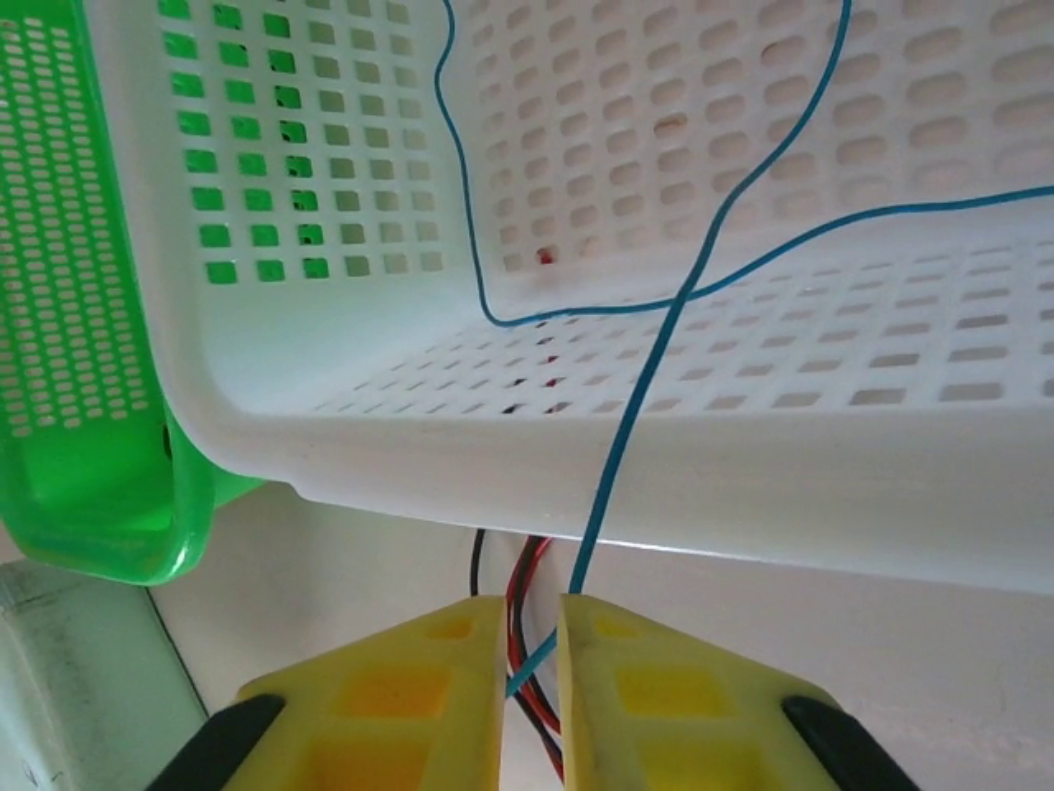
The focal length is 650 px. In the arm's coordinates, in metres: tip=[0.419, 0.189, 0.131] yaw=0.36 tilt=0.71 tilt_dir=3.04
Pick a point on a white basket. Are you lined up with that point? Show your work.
White basket: pixel (824, 477)
Spot straight below the gripper: (776, 461)
Offset right in the image ≈ 0.035 m
Offset up in the image ≈ 0.027 m, after correcting for the viewing angle (in raw pixels, the point is below the landing spot)
Image right, in the arm's axes = (cos(yaw), sin(yaw)) = (cos(0.36), sin(0.36)) = (0.936, 0.352)
Image up, in the arm's axes = (-sin(yaw), cos(yaw)) = (-0.352, 0.936)
Move = offset right · image right + offset up · image up = 0.035 · (0.936, 0.352) + 0.027 · (-0.352, 0.936) = (0.023, 0.038) m
Goal = tip + move = (0.419, 0.189) + (0.023, 0.038) = (0.442, 0.227) m
Length of the move = √(0.023² + 0.038²) = 0.044 m
Lined up (within 0.02 m)? 0.044 ≥ 0.02, so no
